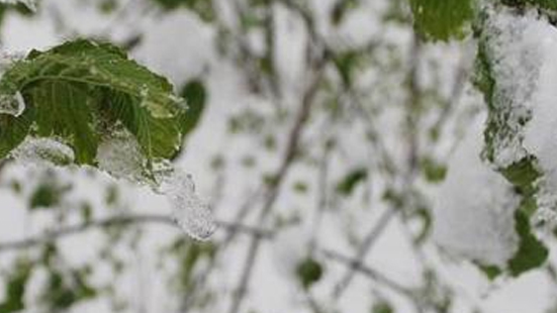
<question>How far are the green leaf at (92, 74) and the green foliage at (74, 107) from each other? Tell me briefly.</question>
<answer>About 2.1 centimeters, straight-line.</answer>
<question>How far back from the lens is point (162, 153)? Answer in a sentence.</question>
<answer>It's about 56.7 centimeters away.</answer>
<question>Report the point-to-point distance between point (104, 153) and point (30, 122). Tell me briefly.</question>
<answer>Straight line: 2.7 centimeters.</answer>
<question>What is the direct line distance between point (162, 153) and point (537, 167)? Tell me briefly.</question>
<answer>Estimated: 13.8 centimeters.</answer>
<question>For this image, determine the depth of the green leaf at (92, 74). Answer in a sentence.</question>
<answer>It's roughly 53.0 centimeters from the lens.</answer>
